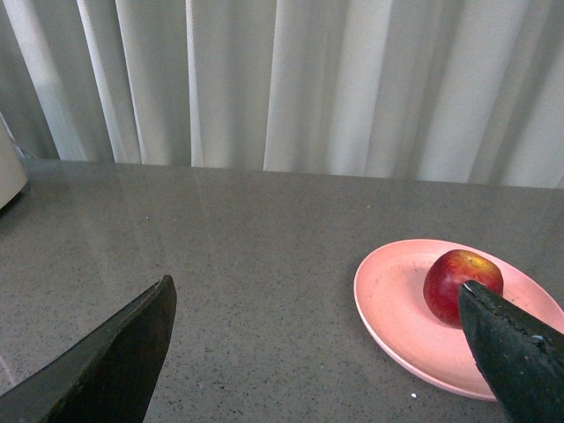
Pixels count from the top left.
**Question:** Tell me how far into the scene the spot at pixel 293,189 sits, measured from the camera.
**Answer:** About 0.674 m.

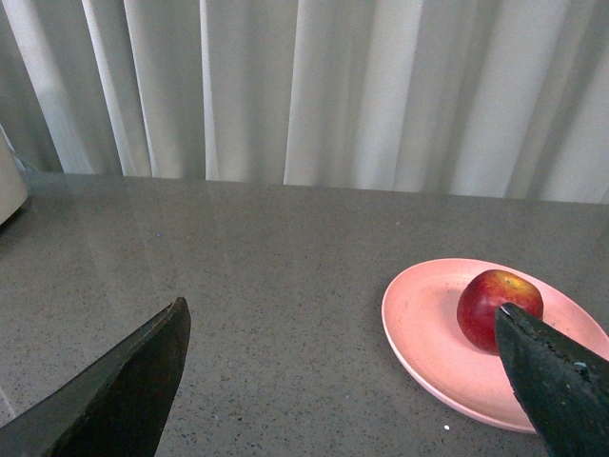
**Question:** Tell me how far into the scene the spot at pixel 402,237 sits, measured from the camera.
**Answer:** About 0.578 m.

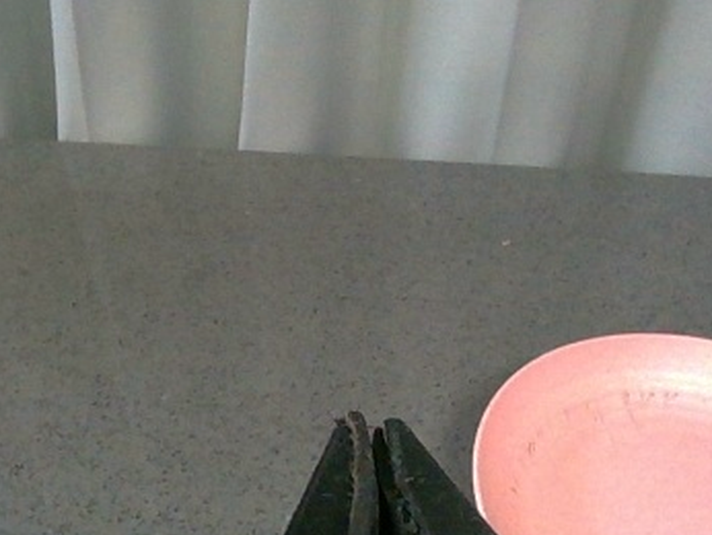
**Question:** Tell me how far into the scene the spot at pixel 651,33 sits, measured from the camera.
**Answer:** About 0.632 m.

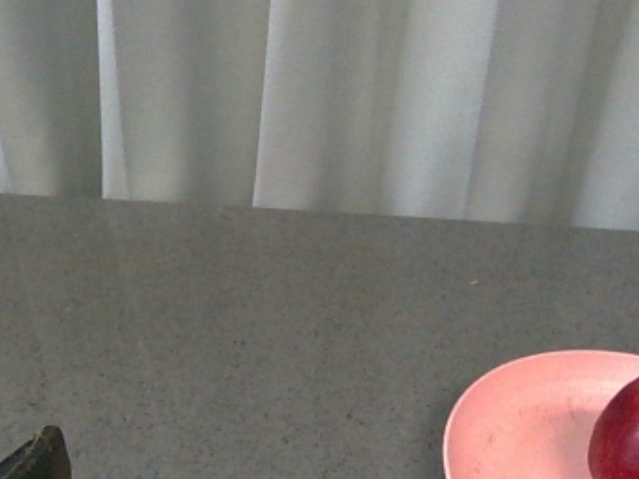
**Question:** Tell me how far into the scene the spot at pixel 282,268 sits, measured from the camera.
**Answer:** About 0.637 m.

